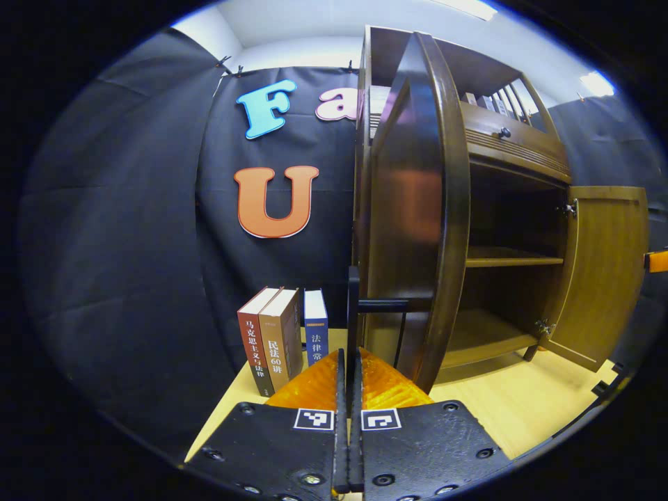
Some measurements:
**Question:** What's the range from the camera to the spot at 351,235?
(A) 111 centimeters (B) 79 centimeters
**Answer:** B

**Question:** What's the additional depth of the spot at 512,274 compared with the spot at 255,298?
(A) 31 centimeters (B) 15 centimeters
**Answer:** B

**Question:** 200 centimeters — is the spot at 242,209 closer than that to the camera?
(A) No (B) Yes
**Answer:** B

**Question:** Figure out whether the spot at 289,276 or the spot at 540,303 is nearer the camera.
(A) the spot at 289,276 (B) the spot at 540,303
**Answer:** B

**Question:** How far off is the spot at 503,361 from the spot at 255,298?
(A) 154 centimeters (B) 32 centimeters (C) 335 centimeters (D) 71 centimeters
**Answer:** D

**Question:** What's the depth of the spot at 503,361 in this frame?
(A) 70 centimeters (B) 27 centimeters (C) 44 centimeters (D) 114 centimeters
**Answer:** C

**Question:** Distance of the spot at 351,235 relative to the spot at 289,276?
(A) 53 centimeters (B) 28 centimeters
**Answer:** B

**Question:** how far away is the spot at 512,274 from the spot at 540,303
(A) 53 centimeters (B) 10 centimeters (C) 31 centimeters (D) 18 centimeters
**Answer:** D

